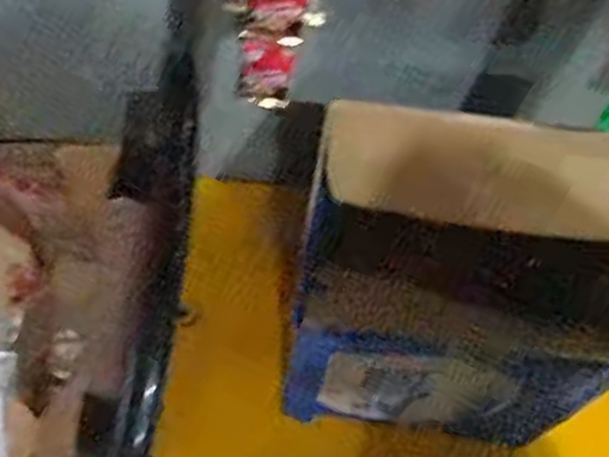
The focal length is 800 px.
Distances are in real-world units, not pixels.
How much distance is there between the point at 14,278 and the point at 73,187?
0.863 ft

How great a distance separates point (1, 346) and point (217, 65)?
0.830 metres

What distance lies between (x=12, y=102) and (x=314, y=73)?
40.4cm

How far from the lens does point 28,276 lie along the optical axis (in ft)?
4.506

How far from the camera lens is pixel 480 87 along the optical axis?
39.42 inches

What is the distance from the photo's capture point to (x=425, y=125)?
85.0 centimetres

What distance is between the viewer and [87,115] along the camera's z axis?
1.058 meters

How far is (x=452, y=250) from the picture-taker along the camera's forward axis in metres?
0.800

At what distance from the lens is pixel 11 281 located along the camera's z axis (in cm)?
137.3

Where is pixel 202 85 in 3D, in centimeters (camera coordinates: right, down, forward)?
(-12.6, -17.7, 98.4)

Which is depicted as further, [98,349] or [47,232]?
[98,349]

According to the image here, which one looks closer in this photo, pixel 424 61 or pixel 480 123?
pixel 480 123

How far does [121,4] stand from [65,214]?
18.63 inches

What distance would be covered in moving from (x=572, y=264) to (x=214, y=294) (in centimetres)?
56.5

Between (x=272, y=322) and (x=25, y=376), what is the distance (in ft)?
1.752

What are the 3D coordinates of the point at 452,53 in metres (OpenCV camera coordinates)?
(0.177, -0.209, 0.961)

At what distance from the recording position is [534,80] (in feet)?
3.215

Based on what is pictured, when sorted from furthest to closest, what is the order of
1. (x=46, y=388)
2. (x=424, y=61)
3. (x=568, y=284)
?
1. (x=46, y=388)
2. (x=424, y=61)
3. (x=568, y=284)

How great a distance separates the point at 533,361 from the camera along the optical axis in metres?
0.769

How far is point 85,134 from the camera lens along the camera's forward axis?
1097 mm

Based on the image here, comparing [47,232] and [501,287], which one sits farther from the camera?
[47,232]

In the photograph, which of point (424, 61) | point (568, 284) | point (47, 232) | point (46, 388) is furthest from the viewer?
point (46, 388)

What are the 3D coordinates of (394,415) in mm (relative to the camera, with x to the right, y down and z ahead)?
(109, 228, 976)
